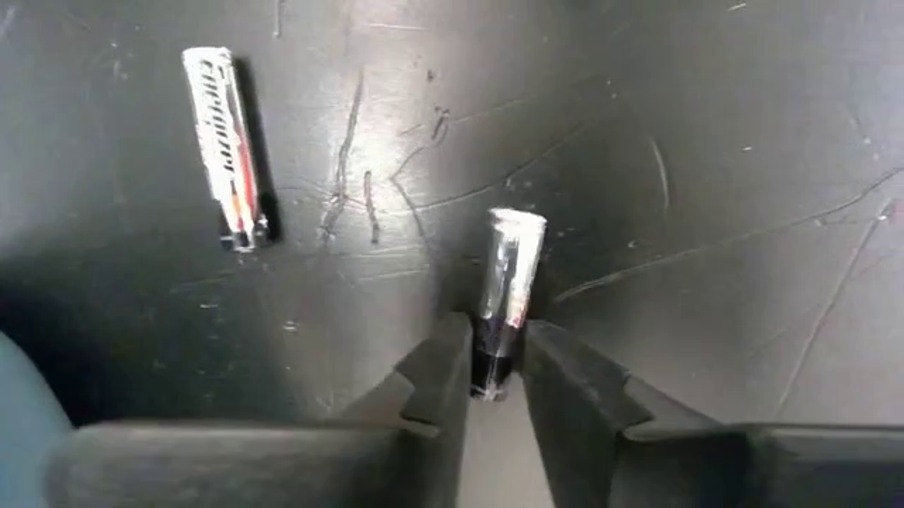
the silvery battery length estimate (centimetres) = 4.1
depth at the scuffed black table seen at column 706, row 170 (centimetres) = 8.8
